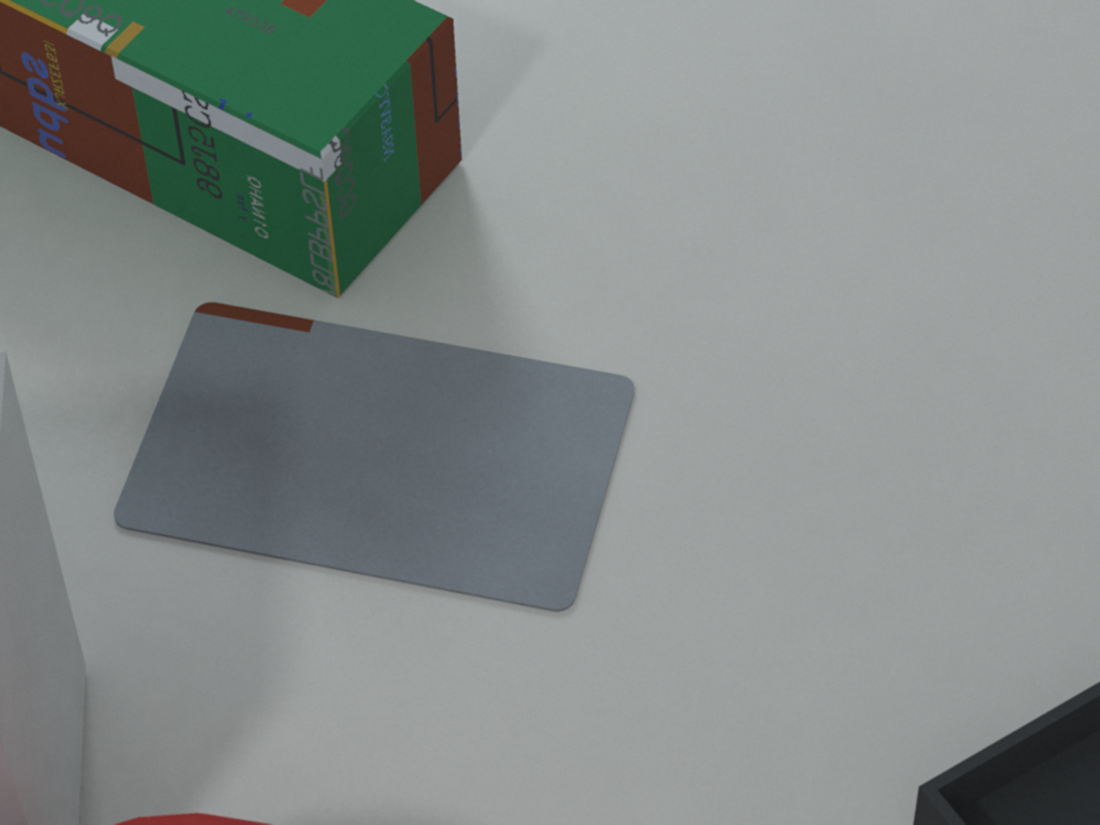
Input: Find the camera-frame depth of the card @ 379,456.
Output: Roughly 56.8 cm
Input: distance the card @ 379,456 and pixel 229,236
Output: Roughly 6.0 cm
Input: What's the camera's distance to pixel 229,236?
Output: Roughly 59.8 cm
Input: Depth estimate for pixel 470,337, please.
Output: Roughly 58.5 cm
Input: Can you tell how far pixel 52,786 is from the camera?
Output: Roughly 49.5 cm
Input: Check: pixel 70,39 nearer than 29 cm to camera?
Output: No
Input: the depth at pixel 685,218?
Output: Roughly 60.3 cm
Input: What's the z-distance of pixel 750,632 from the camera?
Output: Roughly 54.4 cm
